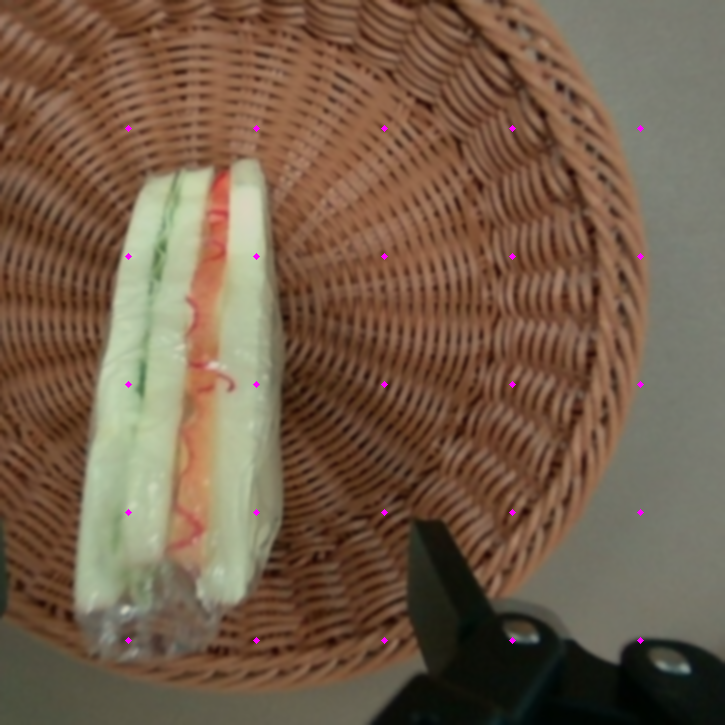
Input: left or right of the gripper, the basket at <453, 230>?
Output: Right.
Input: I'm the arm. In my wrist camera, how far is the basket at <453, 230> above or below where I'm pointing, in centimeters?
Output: Up 6.5 centimeters.
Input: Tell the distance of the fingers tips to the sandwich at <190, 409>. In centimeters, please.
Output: 4.6 centimeters.
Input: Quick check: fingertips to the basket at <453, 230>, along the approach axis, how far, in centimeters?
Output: 11.7 centimeters.
